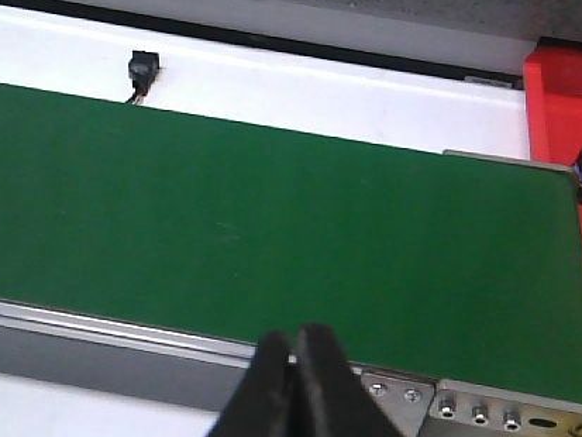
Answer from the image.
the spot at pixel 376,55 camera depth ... 22.7 inches.
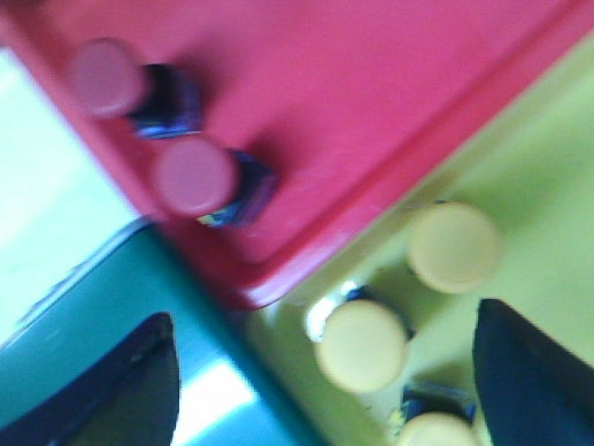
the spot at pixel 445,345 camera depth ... 11.8 inches.
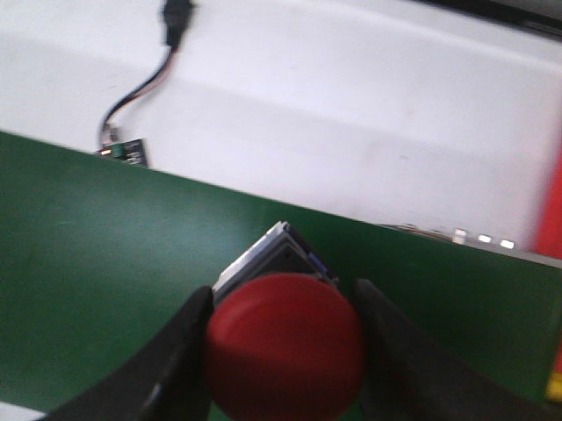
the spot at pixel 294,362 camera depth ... 3.4 inches.
